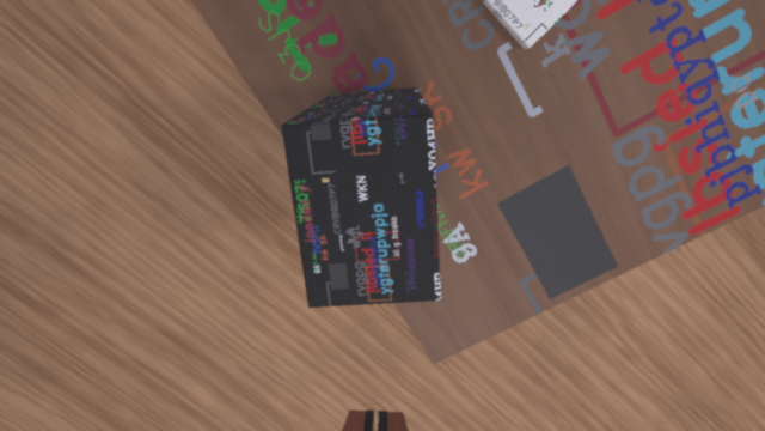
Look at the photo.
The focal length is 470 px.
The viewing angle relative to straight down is 19°.
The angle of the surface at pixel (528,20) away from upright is 90°.
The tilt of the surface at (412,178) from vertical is 90°.
